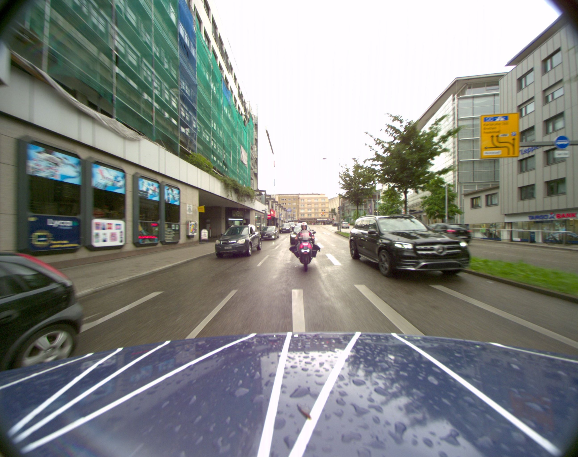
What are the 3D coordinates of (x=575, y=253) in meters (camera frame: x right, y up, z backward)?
(16.09, -1.30, -11.46)

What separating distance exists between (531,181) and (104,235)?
120ft

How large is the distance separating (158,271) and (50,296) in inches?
248

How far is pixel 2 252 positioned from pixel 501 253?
20.5m

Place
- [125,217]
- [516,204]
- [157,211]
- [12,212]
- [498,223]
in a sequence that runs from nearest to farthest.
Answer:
[12,212], [125,217], [157,211], [516,204], [498,223]

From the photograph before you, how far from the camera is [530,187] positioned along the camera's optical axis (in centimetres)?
2194

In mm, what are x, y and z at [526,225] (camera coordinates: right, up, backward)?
(29182, 613, -25034)

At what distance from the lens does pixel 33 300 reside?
2.20 meters

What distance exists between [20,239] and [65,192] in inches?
82.9

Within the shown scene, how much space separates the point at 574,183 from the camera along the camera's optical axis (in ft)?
59.2

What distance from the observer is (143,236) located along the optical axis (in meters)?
10.9

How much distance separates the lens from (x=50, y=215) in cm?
695

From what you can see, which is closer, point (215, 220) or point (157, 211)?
point (157, 211)

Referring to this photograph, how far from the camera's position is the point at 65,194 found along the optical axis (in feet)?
24.9

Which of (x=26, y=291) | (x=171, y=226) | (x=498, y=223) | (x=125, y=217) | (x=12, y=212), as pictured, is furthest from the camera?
(x=498, y=223)

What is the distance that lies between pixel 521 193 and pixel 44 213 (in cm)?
3822

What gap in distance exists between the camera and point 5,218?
6.08 metres

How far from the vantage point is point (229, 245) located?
10.0 m

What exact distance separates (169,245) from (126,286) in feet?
23.0

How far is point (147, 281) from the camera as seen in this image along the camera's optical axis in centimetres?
681

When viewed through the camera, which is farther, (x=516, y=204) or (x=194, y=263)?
(x=516, y=204)

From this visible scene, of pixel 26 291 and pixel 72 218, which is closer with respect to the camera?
pixel 26 291

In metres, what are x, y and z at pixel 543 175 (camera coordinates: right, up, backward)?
(25.60, 5.52, -20.49)
